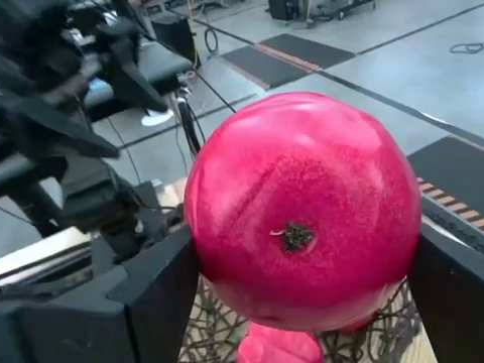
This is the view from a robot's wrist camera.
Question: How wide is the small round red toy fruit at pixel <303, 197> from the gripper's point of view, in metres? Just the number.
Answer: 0.068

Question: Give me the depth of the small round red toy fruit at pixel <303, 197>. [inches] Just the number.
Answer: 3.4

